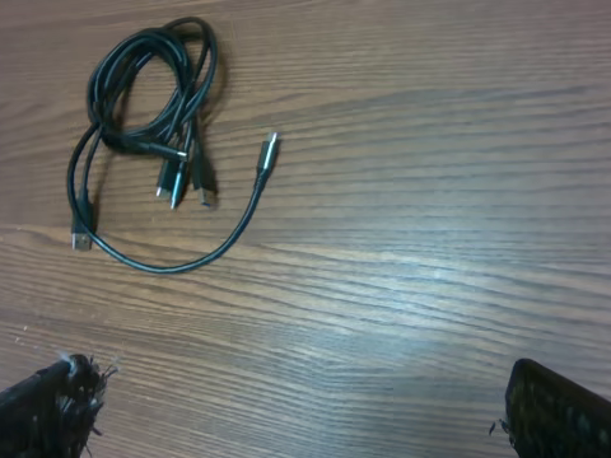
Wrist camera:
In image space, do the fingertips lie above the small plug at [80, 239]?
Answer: no
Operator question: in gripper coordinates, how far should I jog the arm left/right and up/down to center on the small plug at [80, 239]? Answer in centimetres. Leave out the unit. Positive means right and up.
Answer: [-18.7, -7.7]
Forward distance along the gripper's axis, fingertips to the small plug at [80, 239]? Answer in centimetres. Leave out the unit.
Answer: 22.6
